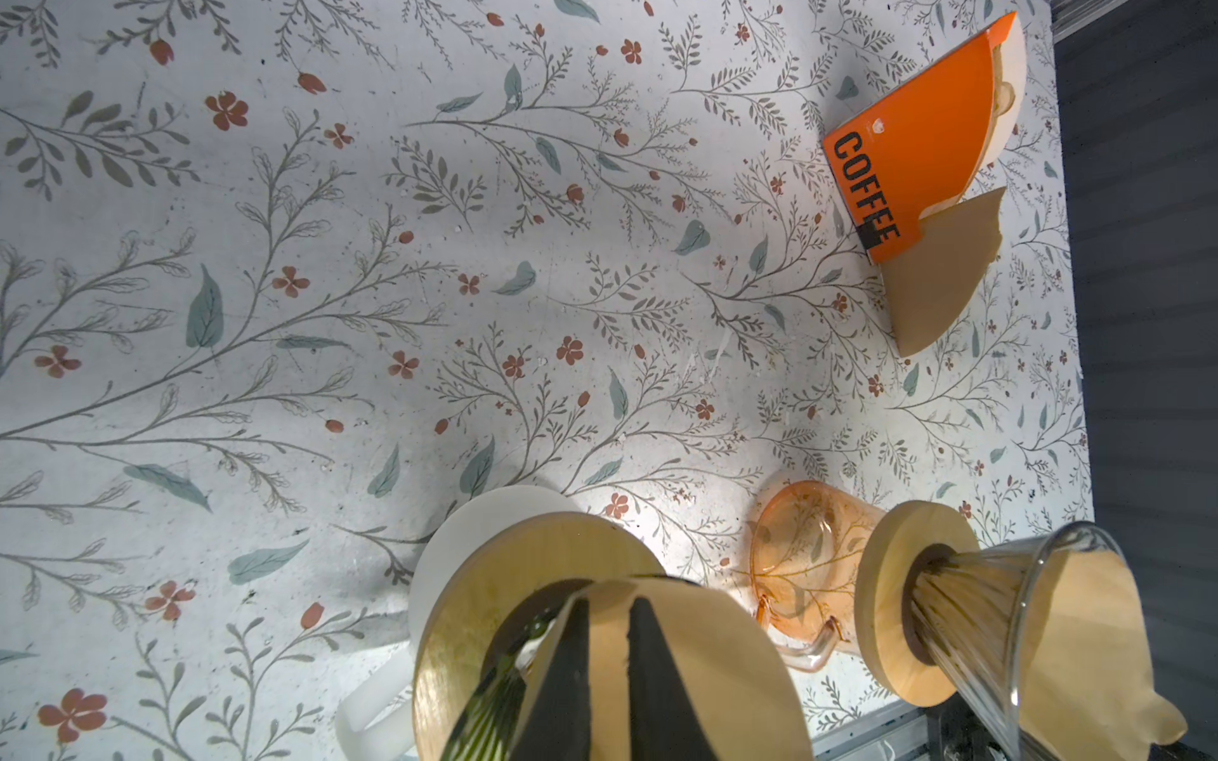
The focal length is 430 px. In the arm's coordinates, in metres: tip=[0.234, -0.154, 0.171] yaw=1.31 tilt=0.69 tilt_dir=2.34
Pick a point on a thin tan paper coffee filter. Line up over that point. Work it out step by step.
Thin tan paper coffee filter: at (1093, 709)
Spot straight below the gripper: (536, 555)
Offset right in the picture ≈ 0.213 m
Offset up in the picture ≈ -0.063 m
Picture right, in the arm's axes = (cos(yaw), sin(yaw)) = (cos(1.31), sin(1.31)) = (0.258, 0.966)
Picture up, in the arm's axes = (-sin(yaw), cos(yaw)) = (-0.966, 0.258)
Move = offset right * picture right + offset up * picture up = 0.213 * (0.258, 0.966) + (-0.063) * (-0.966, 0.258) = (0.116, 0.190) m
New position = tip + move = (0.234, -0.154) + (0.116, 0.190) = (0.350, 0.036) m
Length of the move = sqrt(0.116^2 + 0.190^2) = 0.223 m
Already lined up (within 0.02 m)? 0.223 >= 0.02, so no
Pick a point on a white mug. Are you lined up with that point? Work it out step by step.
White mug: at (370, 704)
Spot straight below the gripper: (536, 555)
Offset right in the picture ≈ -0.054 m
Offset up in the picture ≈ -0.061 m
Picture right, in the arm's axes = (cos(yaw), sin(yaw)) = (cos(1.31), sin(1.31)) = (0.258, 0.966)
Picture up, in the arm's axes = (-sin(yaw), cos(yaw)) = (-0.966, 0.258)
Move = offset right * picture right + offset up * picture up = -0.054 * (0.258, 0.966) + (-0.061) * (-0.966, 0.258) = (0.045, -0.068) m
New position = tip + move = (0.234, -0.154) + (0.045, -0.068) = (0.279, -0.222) m
Length of the move = sqrt(0.045^2 + (-0.068)^2) = 0.082 m
Lined up (within 0.02 m)? 0.082 >= 0.02, so no
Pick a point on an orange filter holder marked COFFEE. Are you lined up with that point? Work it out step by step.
Orange filter holder marked COFFEE: at (907, 154)
Spot straight below the gripper: (536, 555)
Offset right in the picture ≈ 0.286 m
Offset up in the picture ≈ 0.234 m
Picture right, in the arm's axes = (cos(yaw), sin(yaw)) = (cos(1.31), sin(1.31)) = (0.258, 0.966)
Picture up, in the arm's axes = (-sin(yaw), cos(yaw)) = (-0.966, 0.258)
Move = offset right * picture right + offset up * picture up = 0.286 * (0.258, 0.966) + 0.234 * (-0.966, 0.258) = (-0.152, 0.337) m
New position = tip + move = (0.234, -0.154) + (-0.152, 0.337) = (0.082, 0.183) m
Length of the move = sqrt((-0.152)^2 + 0.337^2) = 0.370 m
Lined up (within 0.02 m)? 0.370 >= 0.02, so no
